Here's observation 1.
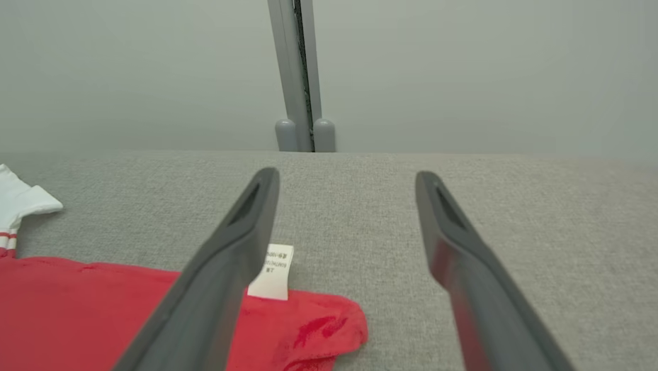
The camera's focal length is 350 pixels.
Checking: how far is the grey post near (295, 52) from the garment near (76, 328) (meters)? Approximately 0.462 meters.
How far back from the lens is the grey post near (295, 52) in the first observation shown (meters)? Approximately 0.547 meters.
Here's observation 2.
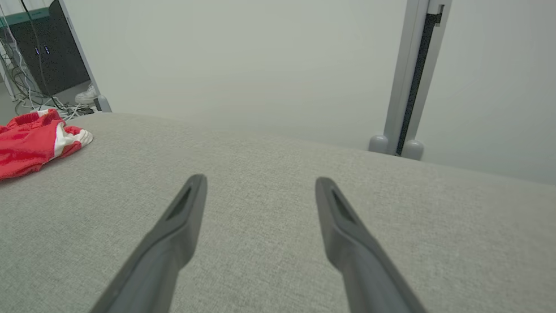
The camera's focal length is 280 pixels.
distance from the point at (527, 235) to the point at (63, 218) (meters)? Approximately 0.439 meters.
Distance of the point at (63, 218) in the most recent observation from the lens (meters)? Approximately 0.269 meters.
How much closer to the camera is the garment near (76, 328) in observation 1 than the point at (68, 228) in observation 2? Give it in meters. 0.054 meters.
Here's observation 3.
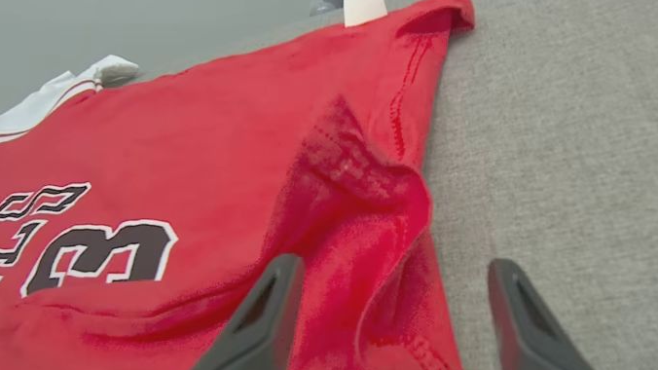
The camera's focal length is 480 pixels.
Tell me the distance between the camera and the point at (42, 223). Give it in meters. Approximately 0.256 meters.
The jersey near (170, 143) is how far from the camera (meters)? Approximately 0.260 meters.
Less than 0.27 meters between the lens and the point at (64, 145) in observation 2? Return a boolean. False
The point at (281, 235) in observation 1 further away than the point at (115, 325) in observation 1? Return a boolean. True
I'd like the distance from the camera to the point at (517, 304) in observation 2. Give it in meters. Approximately 0.183 meters.
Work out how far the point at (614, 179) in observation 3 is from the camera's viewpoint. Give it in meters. Approximately 0.145 meters.
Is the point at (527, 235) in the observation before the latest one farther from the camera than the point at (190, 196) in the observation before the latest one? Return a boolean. True
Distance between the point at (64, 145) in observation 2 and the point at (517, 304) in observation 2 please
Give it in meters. Approximately 0.508 meters.
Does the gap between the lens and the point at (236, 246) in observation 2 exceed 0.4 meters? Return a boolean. False
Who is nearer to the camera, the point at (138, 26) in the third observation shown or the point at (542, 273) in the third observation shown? The point at (542, 273) in the third observation shown.
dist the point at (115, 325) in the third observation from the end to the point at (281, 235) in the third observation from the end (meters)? Approximately 0.110 meters.
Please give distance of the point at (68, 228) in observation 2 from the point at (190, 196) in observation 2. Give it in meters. Approximately 0.253 meters.
